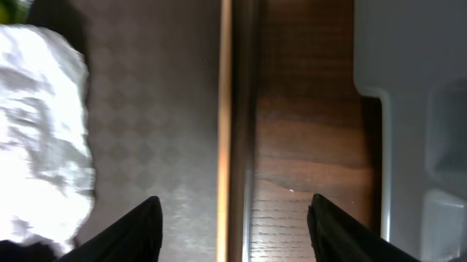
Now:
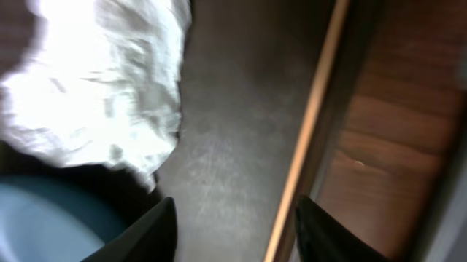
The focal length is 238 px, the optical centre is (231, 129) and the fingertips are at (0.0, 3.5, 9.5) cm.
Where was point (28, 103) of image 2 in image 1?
out of view
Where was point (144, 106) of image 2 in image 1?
[42, 167]
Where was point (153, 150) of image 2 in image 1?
[65, 214]
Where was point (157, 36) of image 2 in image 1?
[49, 92]
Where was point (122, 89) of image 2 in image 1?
[12, 151]
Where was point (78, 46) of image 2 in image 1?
out of view
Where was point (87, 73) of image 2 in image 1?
out of view
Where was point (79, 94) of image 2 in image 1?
out of view
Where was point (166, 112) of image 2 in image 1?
[72, 169]
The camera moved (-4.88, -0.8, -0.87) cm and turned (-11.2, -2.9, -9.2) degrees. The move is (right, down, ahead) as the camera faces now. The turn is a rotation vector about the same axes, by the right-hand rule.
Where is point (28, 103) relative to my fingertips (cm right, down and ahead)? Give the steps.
In image 1: out of view, so can't triangulate
Estimated depth ≈ 15.7 cm
Right of the camera ≈ -13.6 cm
Down from the camera ≈ -1.8 cm
From the fingertips = (right, down, depth) − fingertips = (-13.6, -1.8, 15.7) − (0.0, 3.5, 9.5) = (-13.6, -5.3, 6.2) cm
Between the fingers? no
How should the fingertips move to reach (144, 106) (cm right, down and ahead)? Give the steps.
In image 1: (42, 167)
Lens distortion: small
Without the rotation = (42, 167) rotated by (11.2, 2.9, 9.2) degrees = (61, 91)
Parallax in x = 61 − 144 = -83 px
Pixels from centre = 61 − 231 = -170 px
Depth = (focal length × move right − pixels from centre × move ahead) ÷ parallax = (238 × (-4.88) − (-170) × (-0.87)) ÷ (-83) = (-1161.44 − 147.9) ÷ (-83) = -1309.34 ÷ (-83) = 15.8 cm
Right of the camera = (x − centre x) × depth ÷ focal length = (144 − 231) × 15.8 ÷ 238 = -5.8 cm
Down from the camera = (y − centre y) × depth ÷ focal length = (106 − 129) × 15.8 ÷ 238 = -1.5 cm
From the fingertips = (right, down, depth) − fingertips = (-5.8, -1.5, 15.8) − (0.0, 3.5, 9.5) = (-5.8, -5.0, 6.3) cm
Between the fingers? no
